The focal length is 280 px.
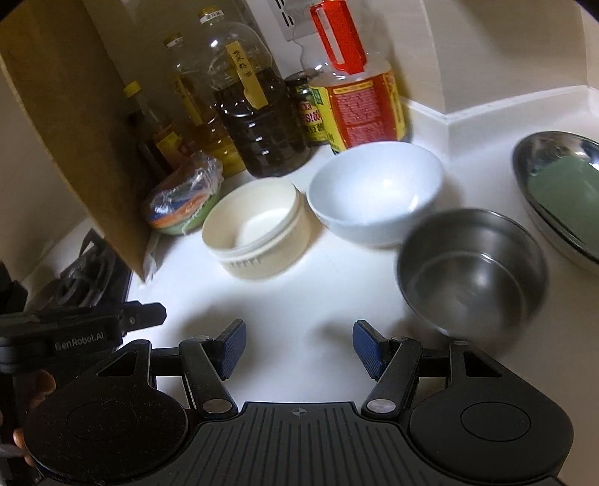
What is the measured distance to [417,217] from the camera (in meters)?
0.20

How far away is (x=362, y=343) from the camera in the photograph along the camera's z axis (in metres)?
0.12

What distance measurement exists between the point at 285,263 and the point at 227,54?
28.4 cm

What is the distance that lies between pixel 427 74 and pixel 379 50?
0.363 feet

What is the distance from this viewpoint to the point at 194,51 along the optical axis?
0.34 m

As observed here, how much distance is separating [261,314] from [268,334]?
0.97 inches

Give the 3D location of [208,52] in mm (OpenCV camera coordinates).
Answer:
(-127, -283, 294)

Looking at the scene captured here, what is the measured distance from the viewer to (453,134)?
288mm

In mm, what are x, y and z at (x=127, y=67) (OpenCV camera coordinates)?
(-360, -398, 398)

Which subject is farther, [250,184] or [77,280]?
[77,280]

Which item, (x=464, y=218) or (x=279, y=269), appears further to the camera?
(x=279, y=269)

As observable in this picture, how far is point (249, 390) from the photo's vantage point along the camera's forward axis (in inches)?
8.46

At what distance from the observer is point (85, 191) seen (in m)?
0.28

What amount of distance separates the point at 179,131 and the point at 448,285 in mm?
483

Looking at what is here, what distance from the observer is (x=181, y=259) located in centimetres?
37.8

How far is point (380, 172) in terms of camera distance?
27.8cm

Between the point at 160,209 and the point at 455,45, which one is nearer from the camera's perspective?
the point at 455,45

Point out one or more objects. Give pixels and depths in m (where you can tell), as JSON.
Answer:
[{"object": "white bowl", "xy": [374, 191], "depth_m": 0.286}, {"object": "steel bowl", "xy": [472, 269], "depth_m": 0.209}, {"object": "cream bowl", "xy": [258, 228]}, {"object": "green plate", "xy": [565, 191]}]
